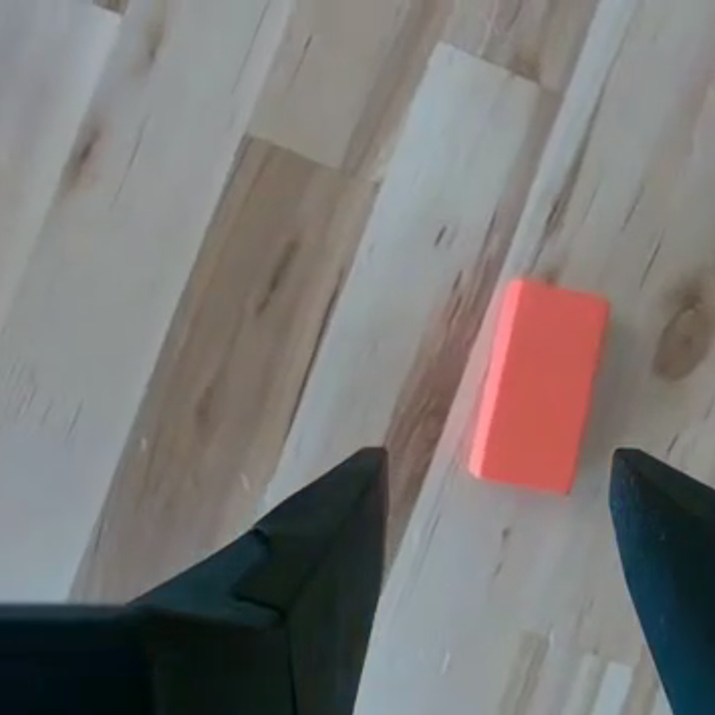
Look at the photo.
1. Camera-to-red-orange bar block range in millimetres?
191 mm
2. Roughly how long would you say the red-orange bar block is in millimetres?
60 mm
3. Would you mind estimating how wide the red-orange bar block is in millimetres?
32 mm
